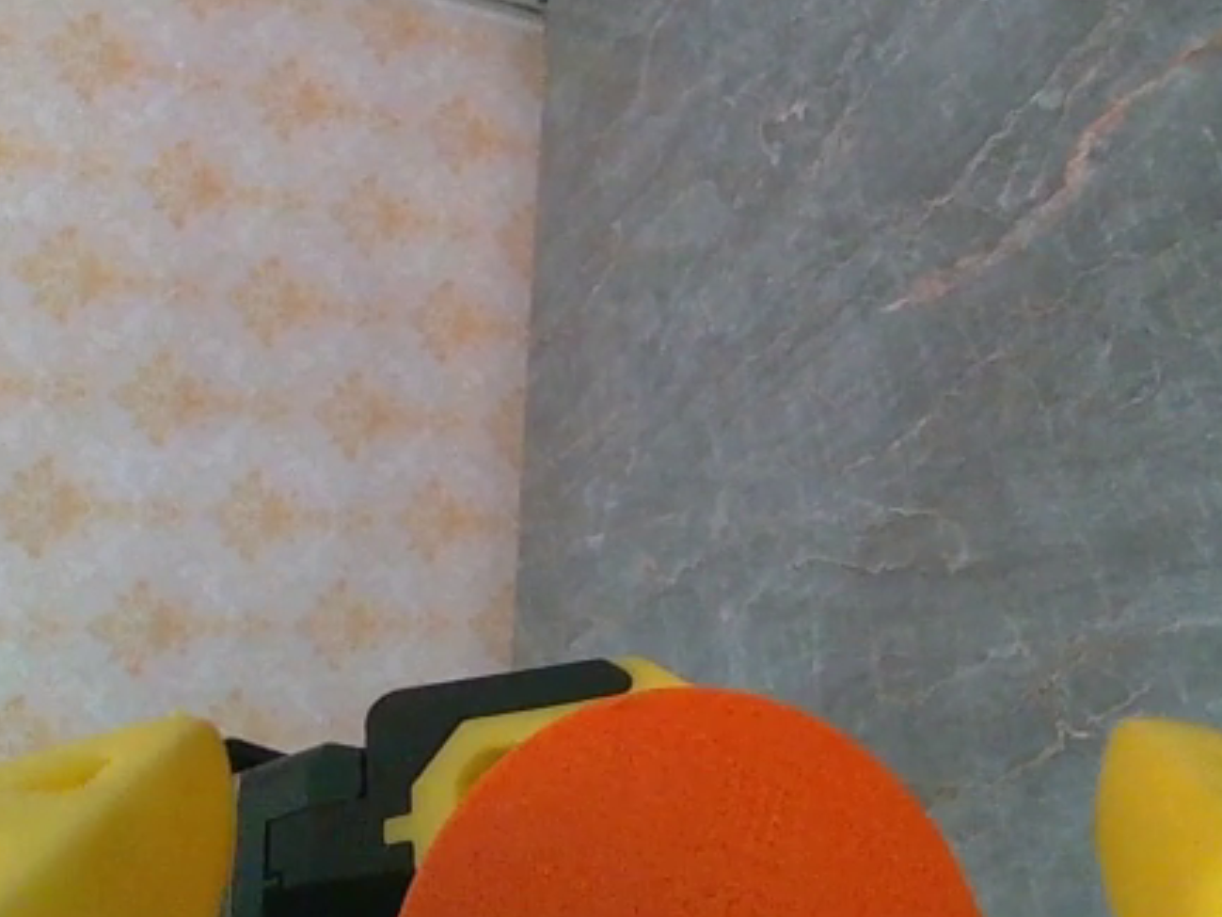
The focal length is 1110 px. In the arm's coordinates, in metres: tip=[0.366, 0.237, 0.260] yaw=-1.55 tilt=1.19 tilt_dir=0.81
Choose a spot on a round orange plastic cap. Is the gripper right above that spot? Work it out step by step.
Round orange plastic cap: pixel (690, 867)
Going straight down, the gripper lands at: (730, 768)
Error right in the image: about -0.001 m
Error up in the image: about -0.008 m
Image right, in the arm's axes = (cos(yaw), sin(yaw)) = (cos(-1.55), sin(-1.55)) = (0.021, -1.000)
Image up, in the arm's axes = (-sin(yaw), cos(yaw)) = (1.000, 0.021)
Move = error right * image right + error up * image up = -0.001 * (0.021, -1.000) + (-0.008) * (1.000, 0.021) = (-0.008, 0.001) m
Goal = tip + move = (0.366, 0.237) + (-0.008, 0.001) = (0.358, 0.238) m
Length of the move = sqrt((-0.008)^2 + 0.001^2) = 0.008 m
Lined up (within 0.02 m)? 0.008 < 0.02, so yes
